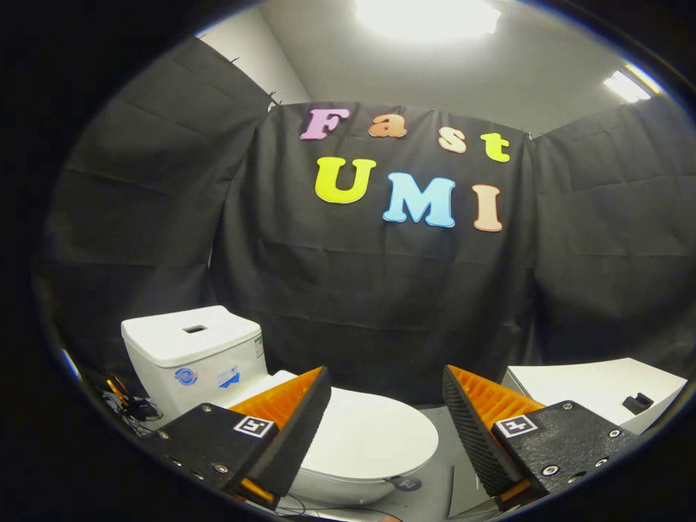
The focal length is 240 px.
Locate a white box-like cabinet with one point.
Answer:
(589, 391)

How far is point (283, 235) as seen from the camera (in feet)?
3.817

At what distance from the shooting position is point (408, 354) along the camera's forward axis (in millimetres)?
1065

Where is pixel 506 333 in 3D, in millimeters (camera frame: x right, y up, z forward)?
(821, -446, 997)

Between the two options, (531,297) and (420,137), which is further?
(420,137)

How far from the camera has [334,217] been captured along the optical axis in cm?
117.0

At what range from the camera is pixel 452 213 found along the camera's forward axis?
1.103 meters

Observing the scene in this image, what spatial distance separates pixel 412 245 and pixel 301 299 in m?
0.617

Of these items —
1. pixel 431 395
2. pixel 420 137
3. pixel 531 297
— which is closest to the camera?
pixel 531 297

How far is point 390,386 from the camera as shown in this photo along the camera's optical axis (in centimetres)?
107.1

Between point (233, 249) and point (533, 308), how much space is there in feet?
5.276

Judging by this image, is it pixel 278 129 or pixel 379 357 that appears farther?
pixel 278 129

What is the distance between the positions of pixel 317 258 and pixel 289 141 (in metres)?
0.841

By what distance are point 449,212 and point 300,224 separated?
0.749 meters

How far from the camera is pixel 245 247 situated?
1.172 m

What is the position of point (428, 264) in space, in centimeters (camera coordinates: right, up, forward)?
(38.3, -1.6, 108.6)

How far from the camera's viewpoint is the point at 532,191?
100.6cm

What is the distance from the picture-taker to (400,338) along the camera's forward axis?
1072 millimetres
